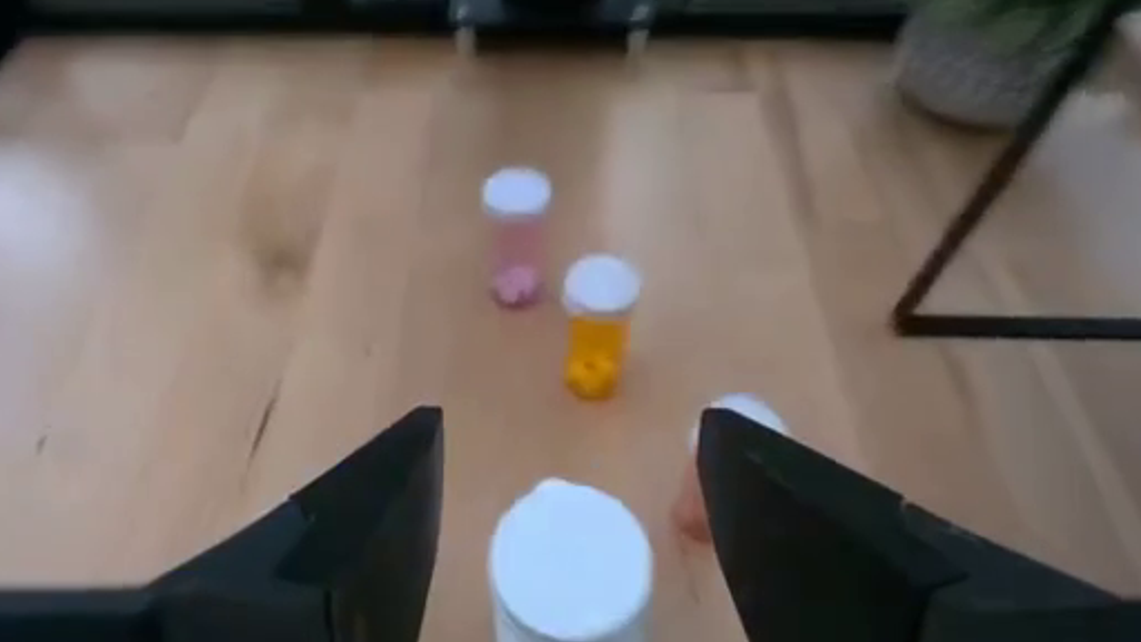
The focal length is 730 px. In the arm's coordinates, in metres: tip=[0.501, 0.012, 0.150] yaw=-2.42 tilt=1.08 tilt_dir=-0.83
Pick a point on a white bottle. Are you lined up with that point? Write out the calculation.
White bottle: at (571, 553)
Spot straight below the gripper: (564, 621)
Error right in the picture ~ 0.003 m
Error up in the picture ~ 0.015 m
Picture right, in the arm's axes = (cos(yaw), sin(yaw)) = (cos(-2.42), sin(-2.42)) = (-0.751, -0.661)
Picture up, in the arm's axes = (-sin(yaw), cos(yaw)) = (0.661, -0.751)
Move = error right * picture right + error up * picture up = 0.003 * (-0.751, -0.661) + 0.015 * (0.661, -0.751) = (0.008, -0.013) m
Goal = tip + move = (0.501, 0.012) + (0.008, -0.013) = (0.509, -0.001) m
Length of the move = sqrt(0.008**2 + (-0.013)**2) = 0.015 m
Lined up (within 0.02 m)? 0.015 < 0.02, so yes
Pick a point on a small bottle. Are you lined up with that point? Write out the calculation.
Small bottle: at (518, 186)
Spot straight below the gripper: (564, 621)
Error right in the picture ~ -0.011 m
Error up in the picture ~ 0.172 m
Picture right, in the arm's axes = (cos(yaw), sin(yaw)) = (cos(-2.42), sin(-2.42)) = (-0.751, -0.661)
Picture up, in the arm's axes = (-sin(yaw), cos(yaw)) = (0.661, -0.751)
Move = error right * picture right + error up * picture up = -0.011 * (-0.751, -0.661) + 0.172 * (0.661, -0.751) = (0.122, -0.122) m
Goal = tip + move = (0.501, 0.012) + (0.122, -0.122) = (0.623, -0.110) m
Length of the move = sqrt(0.122**2 + (-0.122)**2) = 0.173 m
Lined up (within 0.02 m)? 0.173 >= 0.02, so no
